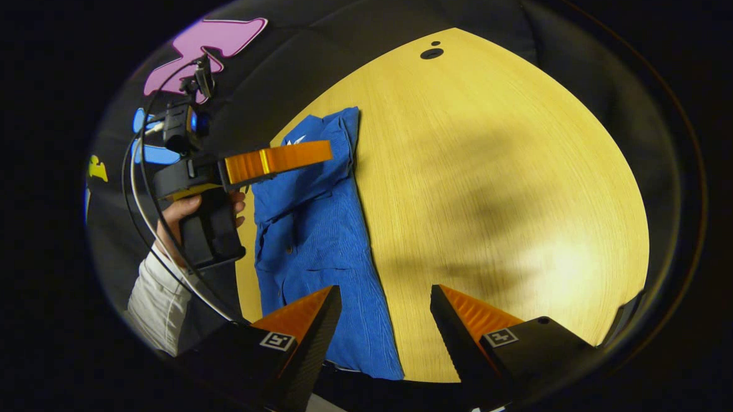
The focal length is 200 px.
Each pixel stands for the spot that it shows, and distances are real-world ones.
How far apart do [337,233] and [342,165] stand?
0.390ft

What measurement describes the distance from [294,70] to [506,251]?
60.7 centimetres

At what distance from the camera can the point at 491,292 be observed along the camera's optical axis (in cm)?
15.5

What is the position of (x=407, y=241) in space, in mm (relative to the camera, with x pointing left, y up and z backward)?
(-50, -49, -236)

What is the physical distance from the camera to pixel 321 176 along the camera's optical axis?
0.332 m

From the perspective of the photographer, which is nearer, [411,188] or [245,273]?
[411,188]

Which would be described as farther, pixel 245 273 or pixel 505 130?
pixel 245 273

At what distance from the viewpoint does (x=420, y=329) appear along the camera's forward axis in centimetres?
19.1

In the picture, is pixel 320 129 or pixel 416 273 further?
pixel 320 129

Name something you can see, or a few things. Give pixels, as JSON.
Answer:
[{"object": "white sleeve", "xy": [152, 299]}]

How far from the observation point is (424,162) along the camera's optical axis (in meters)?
0.246

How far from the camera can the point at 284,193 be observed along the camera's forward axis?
433 millimetres

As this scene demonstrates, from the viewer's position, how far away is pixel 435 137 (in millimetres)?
244

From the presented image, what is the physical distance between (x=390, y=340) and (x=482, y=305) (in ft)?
0.572

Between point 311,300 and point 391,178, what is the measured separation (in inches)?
8.26

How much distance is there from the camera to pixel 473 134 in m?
0.207

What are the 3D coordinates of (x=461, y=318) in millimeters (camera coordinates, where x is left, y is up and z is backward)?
(-52, -70, -84)

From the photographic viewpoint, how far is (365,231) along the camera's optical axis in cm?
26.9
